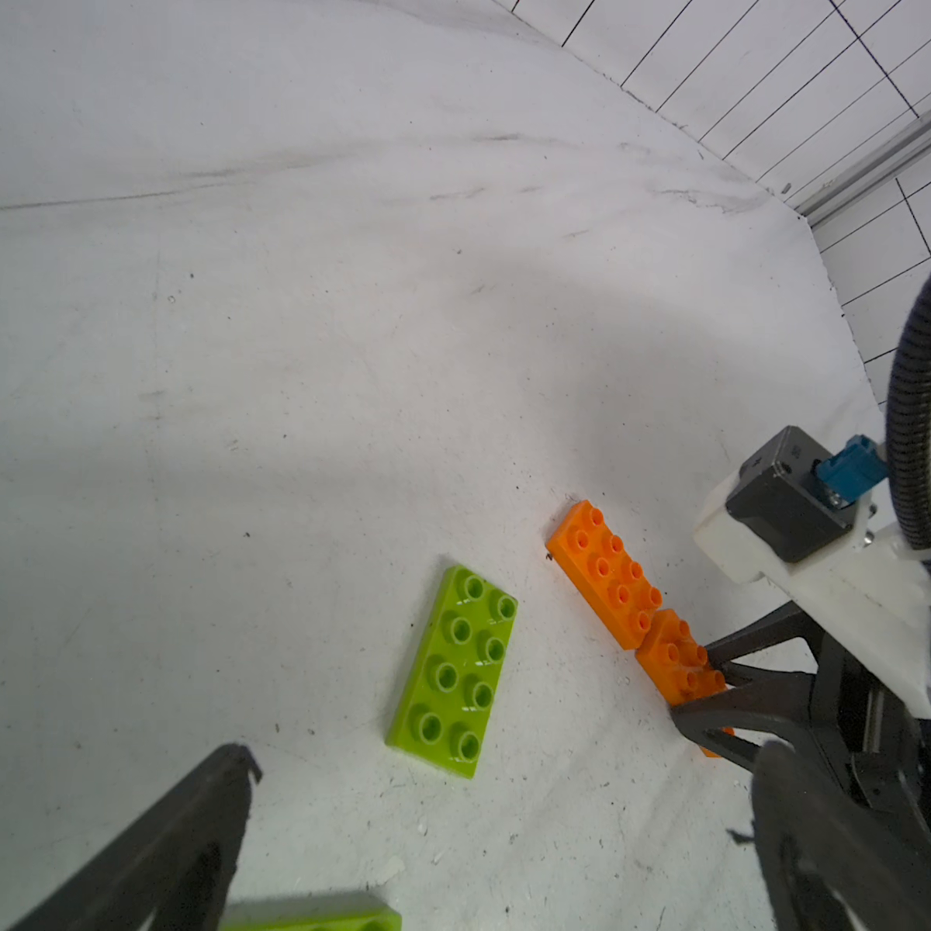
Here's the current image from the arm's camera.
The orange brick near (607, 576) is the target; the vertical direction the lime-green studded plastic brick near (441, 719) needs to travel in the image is up.
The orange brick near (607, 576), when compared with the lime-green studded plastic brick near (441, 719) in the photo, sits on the right.
